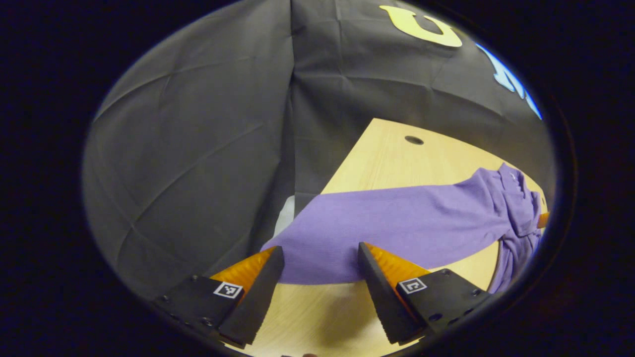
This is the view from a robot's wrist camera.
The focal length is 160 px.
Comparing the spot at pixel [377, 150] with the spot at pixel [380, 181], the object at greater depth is the spot at pixel [377, 150].
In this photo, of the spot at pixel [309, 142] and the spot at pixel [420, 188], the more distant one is the spot at pixel [309, 142].
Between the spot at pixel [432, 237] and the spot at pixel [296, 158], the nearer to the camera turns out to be the spot at pixel [432, 237].
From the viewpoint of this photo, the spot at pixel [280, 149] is 77.3 centimetres away.
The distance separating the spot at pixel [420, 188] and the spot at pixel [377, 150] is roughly 15.4 centimetres.
